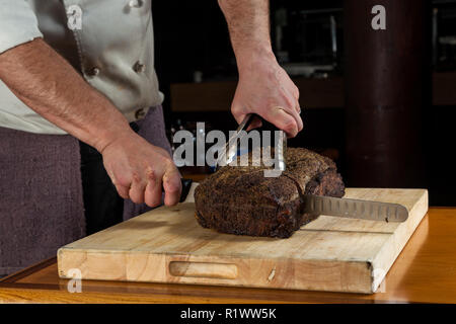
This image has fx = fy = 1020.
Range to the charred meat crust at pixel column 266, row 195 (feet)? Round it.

about 5 feet

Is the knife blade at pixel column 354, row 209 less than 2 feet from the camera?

no

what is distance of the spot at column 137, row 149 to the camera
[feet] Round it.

about 5 feet

